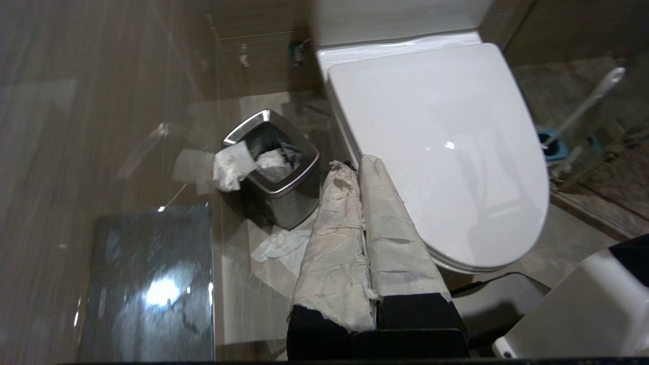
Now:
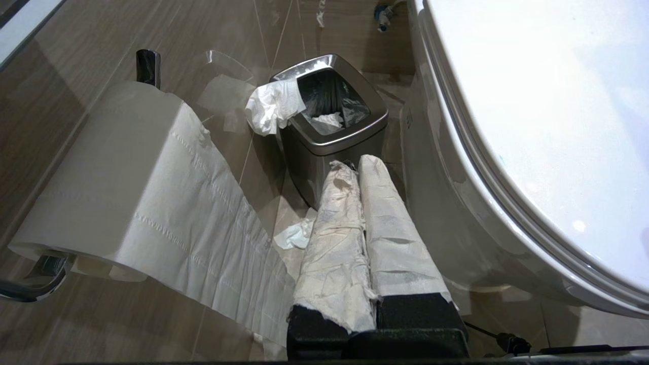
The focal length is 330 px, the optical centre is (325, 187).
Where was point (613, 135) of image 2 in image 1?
[452, 171]
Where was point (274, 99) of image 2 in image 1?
[231, 161]
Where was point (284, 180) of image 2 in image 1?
[247, 206]
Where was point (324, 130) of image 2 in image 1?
[274, 175]
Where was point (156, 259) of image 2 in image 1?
[232, 334]
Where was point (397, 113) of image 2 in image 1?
[325, 125]
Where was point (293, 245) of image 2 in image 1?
[268, 257]
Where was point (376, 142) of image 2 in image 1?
[314, 175]
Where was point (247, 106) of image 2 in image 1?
[214, 177]
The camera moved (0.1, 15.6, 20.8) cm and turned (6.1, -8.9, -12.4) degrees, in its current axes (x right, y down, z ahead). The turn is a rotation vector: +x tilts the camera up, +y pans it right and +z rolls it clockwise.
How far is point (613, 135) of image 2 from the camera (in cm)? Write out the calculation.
Match in image 1: (452, 171)
Lens distortion: small
Without the rotation = (452, 171) rotated by (-6.1, 8.9, 12.4) degrees = (512, 242)
Parallax in y = 242 - 135 = 107 px
Pixels from centre = 242 - 187 = 55 px
Depth = (focal length · move down - pixels from centre · move ahead) / parallax = (330 · 15.6 - 55 · 20.8) / 107 = (5148 - 1144) / 107 = 4004 / 107 = 37.4 cm
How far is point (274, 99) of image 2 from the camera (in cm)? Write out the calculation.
Match in image 1: (231, 161)
Lens distortion: small
Without the rotation = (231, 161) rotated by (-6.1, 8.9, 12.4) degrees = (288, 183)
Parallax in y = 183 - 99 = 84 px
Pixels from centre = 183 - 187 = -4 px
Depth = (focal length · move down - pixels from centre · move ahead) / parallax = (330 · 15.6 - (-4) · 20.8) / 84 = (5148 - (-83.2)) / 84 = 5231.2 / 84 = 62.3 cm
